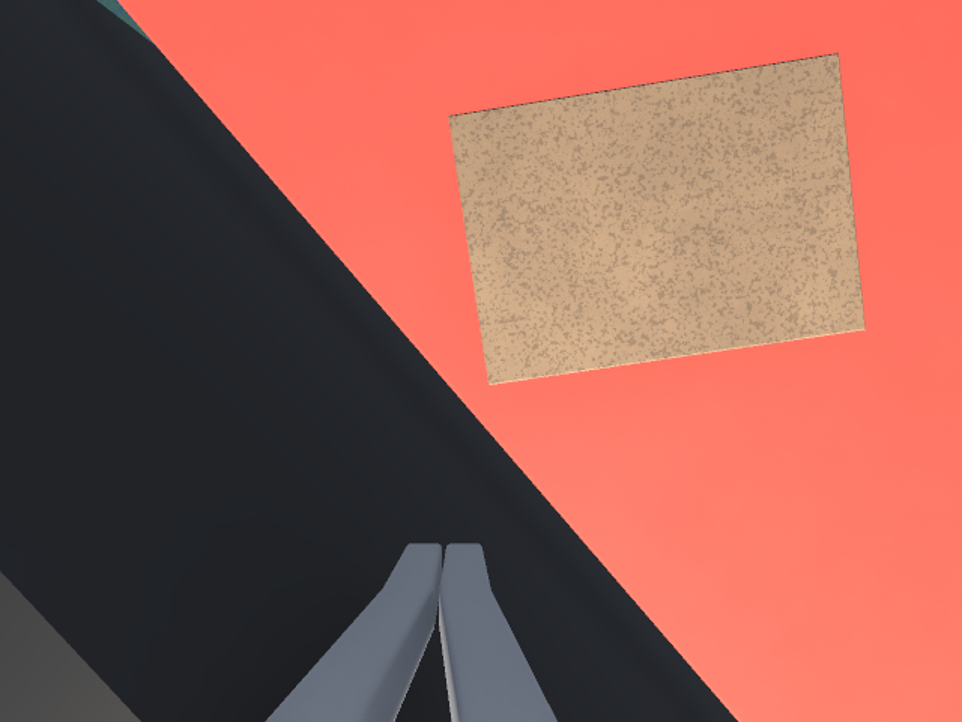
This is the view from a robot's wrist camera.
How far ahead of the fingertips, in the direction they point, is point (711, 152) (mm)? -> 172 mm
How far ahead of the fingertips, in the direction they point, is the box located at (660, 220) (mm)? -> 172 mm
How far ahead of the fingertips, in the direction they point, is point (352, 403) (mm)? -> 102 mm
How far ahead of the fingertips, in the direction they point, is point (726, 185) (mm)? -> 172 mm
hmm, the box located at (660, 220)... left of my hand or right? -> right
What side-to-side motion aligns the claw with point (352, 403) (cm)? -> 4.3 cm to the left
